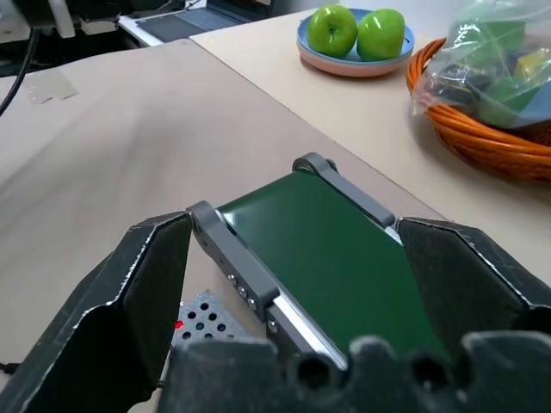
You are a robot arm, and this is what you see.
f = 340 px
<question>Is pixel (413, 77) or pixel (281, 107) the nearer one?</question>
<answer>pixel (413, 77)</answer>
